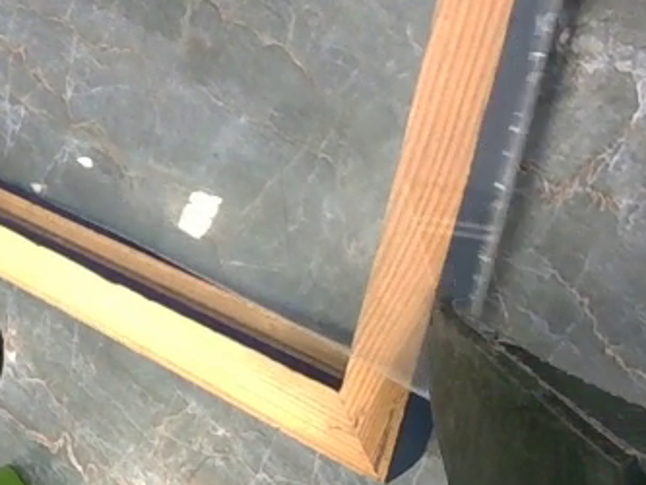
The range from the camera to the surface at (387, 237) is seventeen centimetres.
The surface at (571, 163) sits seventeen centimetres from the camera.
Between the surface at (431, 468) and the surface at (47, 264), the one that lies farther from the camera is the surface at (47, 264).
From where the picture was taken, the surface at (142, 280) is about twenty-two centimetres away.
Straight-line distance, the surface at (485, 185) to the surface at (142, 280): ten centimetres.
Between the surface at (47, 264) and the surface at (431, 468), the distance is twelve centimetres.
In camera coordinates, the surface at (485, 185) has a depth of seventeen centimetres.
